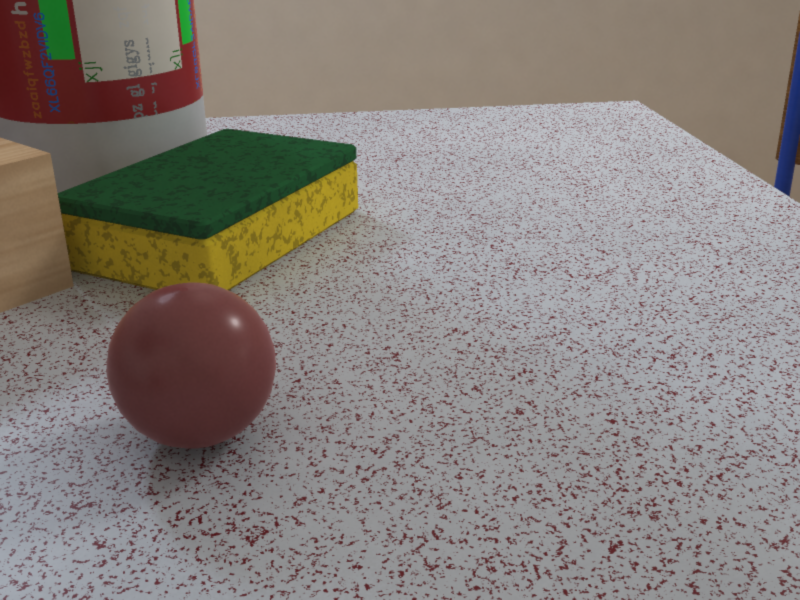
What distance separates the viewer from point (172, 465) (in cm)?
22.0

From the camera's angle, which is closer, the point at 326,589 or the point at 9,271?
the point at 326,589

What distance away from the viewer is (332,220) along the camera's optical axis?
363mm

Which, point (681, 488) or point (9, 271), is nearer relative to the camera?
point (681, 488)

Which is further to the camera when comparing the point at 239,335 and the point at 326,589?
the point at 239,335

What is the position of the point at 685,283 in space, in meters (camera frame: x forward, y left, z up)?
(0.313, -0.096, 0.006)

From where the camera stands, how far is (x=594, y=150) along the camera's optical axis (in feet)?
1.512

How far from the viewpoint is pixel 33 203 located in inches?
11.68

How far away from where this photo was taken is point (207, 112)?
264.4 cm

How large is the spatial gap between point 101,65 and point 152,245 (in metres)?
0.093

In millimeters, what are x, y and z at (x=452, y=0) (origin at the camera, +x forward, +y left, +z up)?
(2545, -144, 823)

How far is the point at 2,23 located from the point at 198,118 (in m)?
0.084

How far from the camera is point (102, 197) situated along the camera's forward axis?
1.030 feet

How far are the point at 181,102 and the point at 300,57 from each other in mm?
2298

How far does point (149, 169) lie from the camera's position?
0.343 meters

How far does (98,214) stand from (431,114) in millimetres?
265

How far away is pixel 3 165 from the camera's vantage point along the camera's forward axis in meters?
0.286

